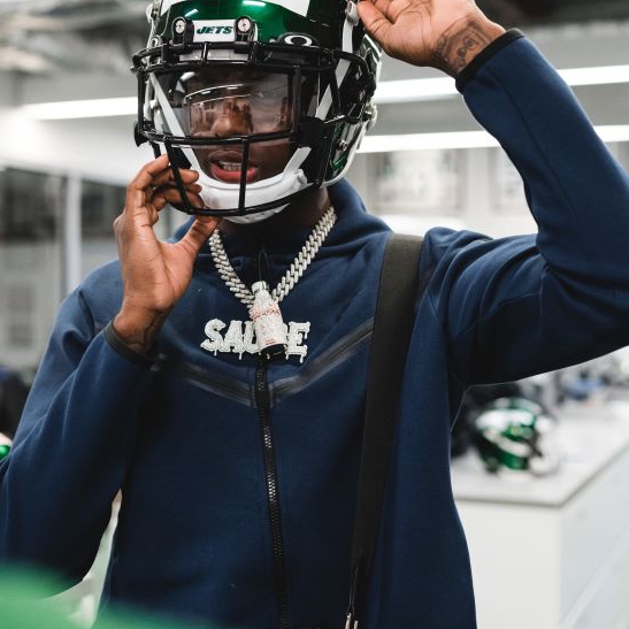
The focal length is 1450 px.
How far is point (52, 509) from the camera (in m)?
1.25
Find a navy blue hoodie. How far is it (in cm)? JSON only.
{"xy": [317, 404], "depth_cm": 128.6}
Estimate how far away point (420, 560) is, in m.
1.24
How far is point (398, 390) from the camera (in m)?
1.27
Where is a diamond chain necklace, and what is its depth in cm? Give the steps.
Position in the image: (261, 294)
Edges: (237, 357), (330, 206)
Apparent size = sqrt((330 - 237)^2 + (357 - 206)^2) = 177 px
Physical size: about 15.9 cm
Depth = focal length * physical size / apparent size = 1450 * 15.9 / 177 = 130.3 cm
